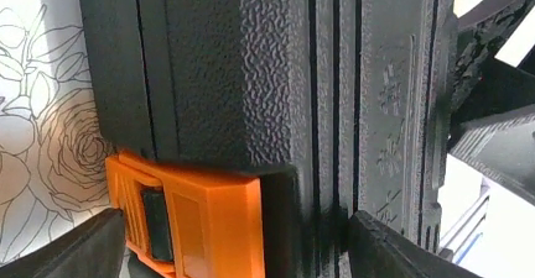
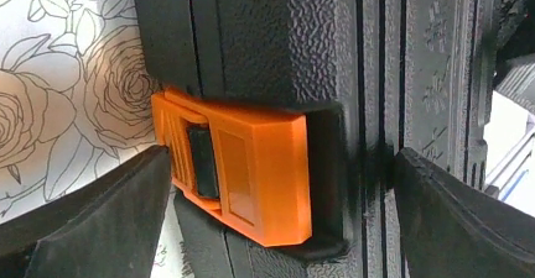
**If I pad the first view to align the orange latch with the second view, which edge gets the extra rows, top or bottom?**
bottom

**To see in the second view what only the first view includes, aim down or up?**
up

